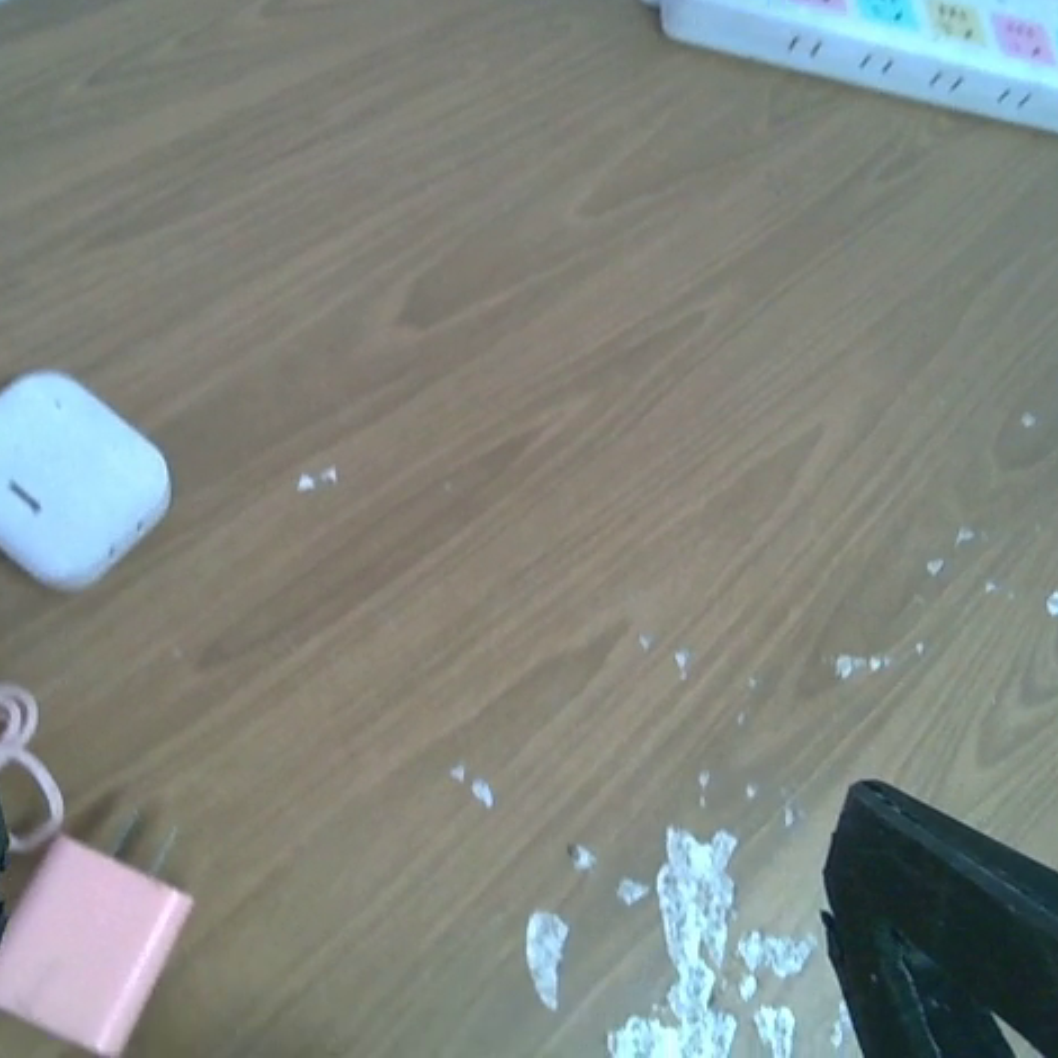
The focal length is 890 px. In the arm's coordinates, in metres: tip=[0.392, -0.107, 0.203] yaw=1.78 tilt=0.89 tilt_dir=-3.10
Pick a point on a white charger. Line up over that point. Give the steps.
White charger: pixel (43, 471)
Going straight down, the gripper lands at: (283, 898)
Error right in the picture ~ -0.085 m
Error up in the picture ~ 0.128 m
Picture right, in the arm's axes = (cos(yaw), sin(yaw)) = (cos(1.78), sin(1.78)) = (-0.208, 0.978)
Picture up, in the arm's axes = (-sin(yaw), cos(yaw)) = (-0.978, -0.208)
Move = error right * picture right + error up * picture up = -0.085 * (-0.208, 0.978) + 0.128 * (-0.978, -0.208) = (-0.108, -0.110) m
Target = tip + move = (0.392, -0.107) + (-0.108, -0.110) = (0.284, -0.217) m
Distance to move = sqrt((-0.108)**2 + (-0.110)**2) = 0.154 m
Already lined up (within 0.02 m)? 0.154 >= 0.02, so no
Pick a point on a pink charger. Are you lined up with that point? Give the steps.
Pink charger: pixel (95, 928)
Going straight down, the gripper lands at: (283, 898)
Error right in the picture ~ -0.051 m
Error up in the picture ~ -0.009 m
Picture right, in the arm's axes = (cos(yaw), sin(yaw)) = (cos(1.78), sin(1.78)) = (-0.208, 0.978)
Picture up, in the arm's axes = (-sin(yaw), cos(yaw)) = (-0.978, -0.208)
Move = error right * picture right + error up * picture up = -0.051 * (-0.208, 0.978) + (-0.009) * (-0.978, -0.208) = (0.019, -0.048) m
Target = tip + move = (0.392, -0.107) + (0.019, -0.048) = (0.411, -0.155) m
Distance to move = sqrt(0.019**2 + (-0.048)**2) = 0.052 m
Lined up (within 0.02 m)? 0.052 >= 0.02, so no
